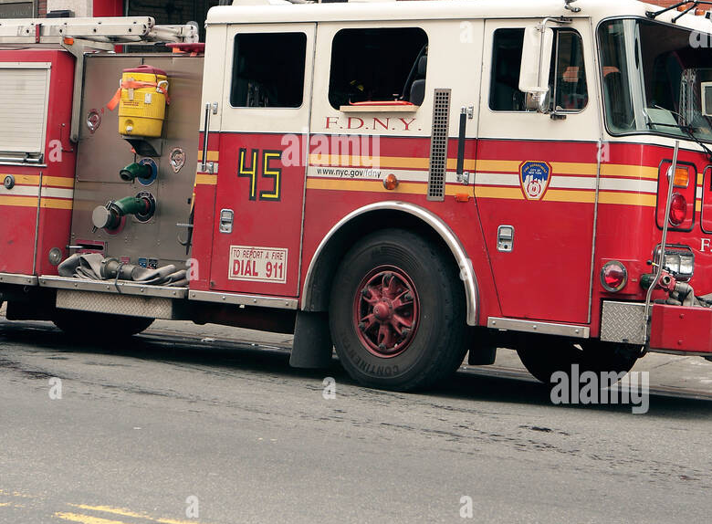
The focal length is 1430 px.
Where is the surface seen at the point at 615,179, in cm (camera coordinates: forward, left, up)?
(920, -167, 53)

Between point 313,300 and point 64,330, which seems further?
point 64,330

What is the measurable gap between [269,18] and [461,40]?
169 centimetres

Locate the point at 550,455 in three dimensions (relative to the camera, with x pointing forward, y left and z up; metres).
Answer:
(8.14, -1.10, -1.09)

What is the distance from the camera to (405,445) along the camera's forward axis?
326 inches

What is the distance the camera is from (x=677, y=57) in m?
9.69

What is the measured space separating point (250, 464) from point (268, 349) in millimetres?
6065

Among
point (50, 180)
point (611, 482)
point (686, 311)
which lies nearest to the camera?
point (611, 482)

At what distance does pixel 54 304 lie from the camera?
12830 mm

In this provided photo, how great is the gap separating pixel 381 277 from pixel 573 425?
184cm

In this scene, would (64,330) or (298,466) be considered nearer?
(298,466)

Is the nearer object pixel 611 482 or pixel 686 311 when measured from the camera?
pixel 611 482

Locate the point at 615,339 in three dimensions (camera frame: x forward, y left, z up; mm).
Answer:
(9205, -1662, -492)

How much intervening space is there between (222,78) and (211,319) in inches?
75.0

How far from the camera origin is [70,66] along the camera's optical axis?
39.6 feet

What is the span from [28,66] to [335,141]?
10.7 feet

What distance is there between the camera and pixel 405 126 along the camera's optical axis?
1011cm

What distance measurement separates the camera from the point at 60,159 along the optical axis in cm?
1206

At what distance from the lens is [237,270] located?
1094cm

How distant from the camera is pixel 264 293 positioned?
1079cm

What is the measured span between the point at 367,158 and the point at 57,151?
3177 millimetres

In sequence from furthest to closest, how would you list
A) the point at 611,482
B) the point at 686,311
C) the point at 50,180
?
1. the point at 50,180
2. the point at 686,311
3. the point at 611,482

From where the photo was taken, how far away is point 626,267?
362 inches
